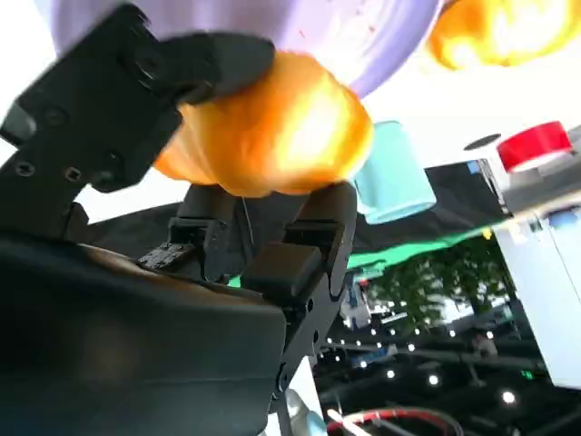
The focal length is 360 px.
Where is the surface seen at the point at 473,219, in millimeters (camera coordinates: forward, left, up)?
(944, -486, 5)

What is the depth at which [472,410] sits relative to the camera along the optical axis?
175.75 inches

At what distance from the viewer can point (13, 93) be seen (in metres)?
0.203

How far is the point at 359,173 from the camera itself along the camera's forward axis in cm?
37.2

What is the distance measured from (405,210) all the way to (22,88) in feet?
1.101

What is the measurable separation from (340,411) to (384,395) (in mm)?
693

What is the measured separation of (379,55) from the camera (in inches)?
9.23

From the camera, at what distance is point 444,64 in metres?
0.245

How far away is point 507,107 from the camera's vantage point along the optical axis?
0.441 meters

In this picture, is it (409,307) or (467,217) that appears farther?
(409,307)

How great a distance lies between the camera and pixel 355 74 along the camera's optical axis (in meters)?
0.251

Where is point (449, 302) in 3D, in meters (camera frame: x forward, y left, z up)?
(4.258, -1.909, -0.973)

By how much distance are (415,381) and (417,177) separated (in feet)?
18.589

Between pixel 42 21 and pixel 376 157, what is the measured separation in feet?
0.953

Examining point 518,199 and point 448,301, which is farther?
point 448,301

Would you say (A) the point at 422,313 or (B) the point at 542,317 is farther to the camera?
(A) the point at 422,313

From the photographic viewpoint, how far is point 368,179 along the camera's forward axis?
1.205 ft

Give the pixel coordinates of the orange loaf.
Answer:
(273,136)
